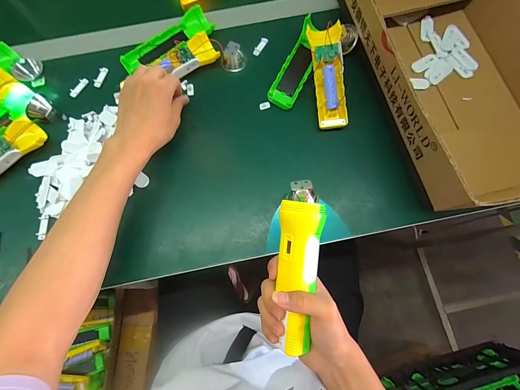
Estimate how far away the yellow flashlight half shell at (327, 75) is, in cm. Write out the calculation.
Edge pixels: (324, 30), (335, 128)
Physical size ≈ 14.8 cm
Size in the image = √((335 - 324)² + (128 - 30)²) = 99 px
Focal length ≈ 260 px
Depth = focal length × physical size / size in the image = 260 × 14.8 / 99 = 38.9 cm
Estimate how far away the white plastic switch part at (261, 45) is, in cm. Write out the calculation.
Edge pixels: (266, 38), (254, 55)
Physical size ≈ 3.6 cm
Size in the image = √((266 - 254)² + (55 - 38)²) = 21 px
Depth = focal length × physical size / size in the image = 260 × 3.6 / 21 = 44.6 cm
